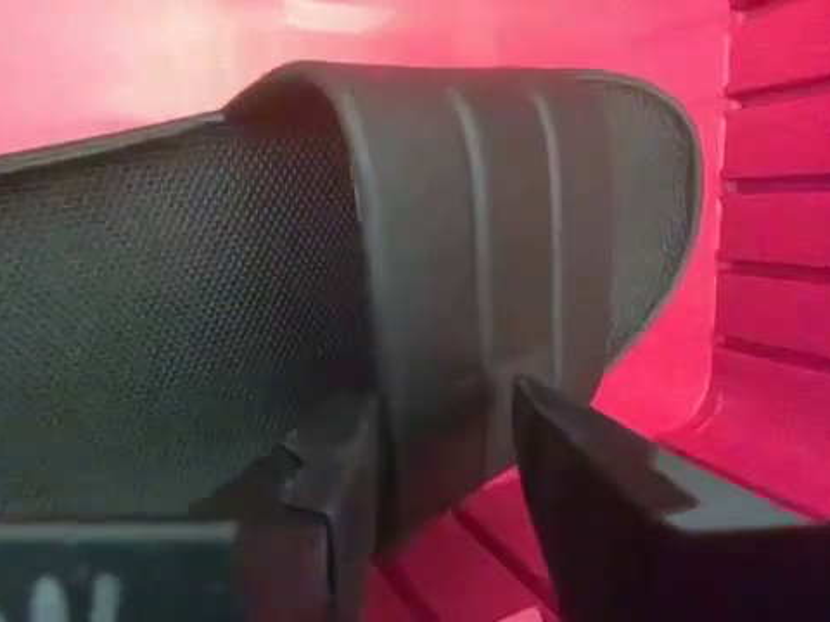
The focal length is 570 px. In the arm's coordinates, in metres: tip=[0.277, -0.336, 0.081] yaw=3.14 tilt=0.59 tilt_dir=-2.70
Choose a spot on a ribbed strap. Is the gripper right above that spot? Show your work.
Ribbed strap: at (445, 431)
Spot straight below the gripper: (435, 402)
Error right in the image ≈ -0.001 m
Error up in the image ≈ -0.004 m
Image right, in the arm's axes = (cos(yaw), sin(yaw)) = (cos(3.14), sin(3.14)) = (-1.000, 0.002)
Image up, in the arm's axes = (-sin(yaw), cos(yaw)) = (-0.002, -1.000)
Move = error right × image right + error up × image up = -0.001 × (-1.000, 0.002) + (-0.004) × (-0.002, -1.000) = (0.001, 0.004) m
Target = tip + move = (0.277, -0.336) + (0.001, 0.004) = (0.278, -0.332) m
Length of the move = √(0.001² + 0.004²) = 0.004 m
Lined up (within 0.02 m)? 0.004 < 0.02, so yes
